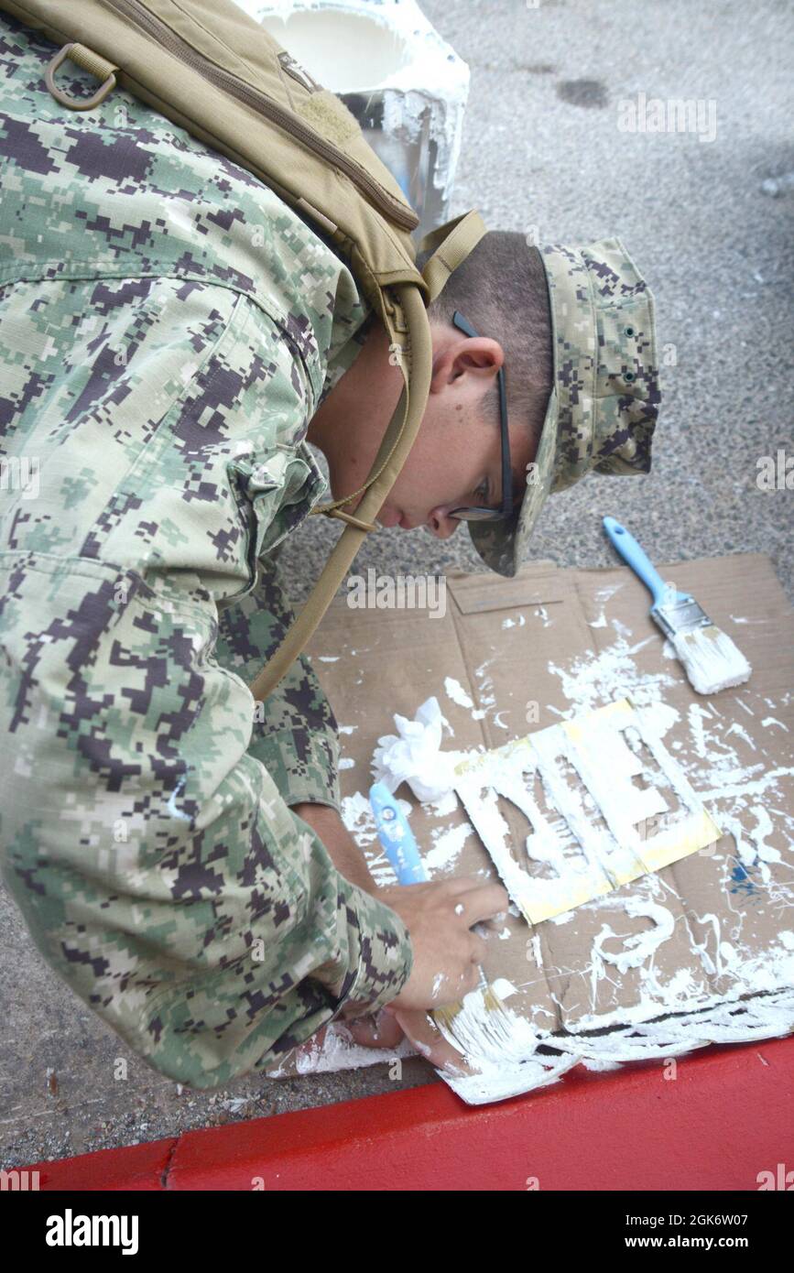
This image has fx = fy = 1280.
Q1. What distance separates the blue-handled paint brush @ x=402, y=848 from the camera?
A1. about 104 cm

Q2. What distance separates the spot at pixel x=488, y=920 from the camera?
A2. about 102 cm

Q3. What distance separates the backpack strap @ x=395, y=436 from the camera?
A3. about 85 cm

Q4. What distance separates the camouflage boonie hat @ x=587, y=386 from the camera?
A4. about 91 cm

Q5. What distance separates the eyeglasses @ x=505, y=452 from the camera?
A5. about 92 cm

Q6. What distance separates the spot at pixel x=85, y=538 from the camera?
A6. about 67 cm

